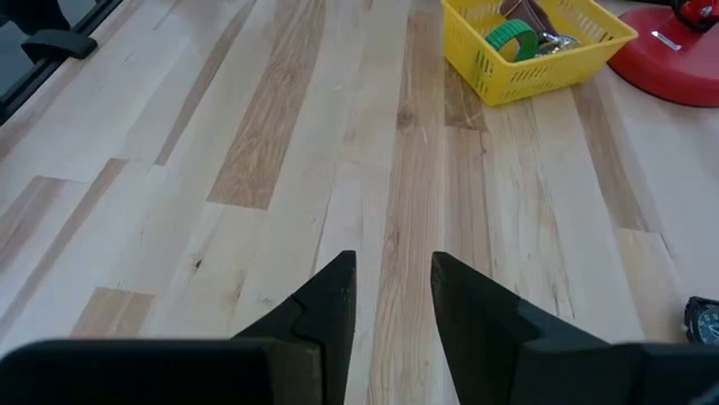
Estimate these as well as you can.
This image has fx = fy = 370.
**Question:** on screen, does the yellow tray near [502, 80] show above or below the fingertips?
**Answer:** Above.

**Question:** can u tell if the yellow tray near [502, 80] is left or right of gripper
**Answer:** Right.

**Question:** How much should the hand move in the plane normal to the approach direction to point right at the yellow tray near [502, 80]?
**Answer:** 11.1 centimeters to the right / 4.5 centimeters up.

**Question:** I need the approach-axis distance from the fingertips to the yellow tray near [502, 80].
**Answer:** Roughly 23.3 centimeters.

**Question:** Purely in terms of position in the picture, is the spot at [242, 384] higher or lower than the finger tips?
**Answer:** Lower.

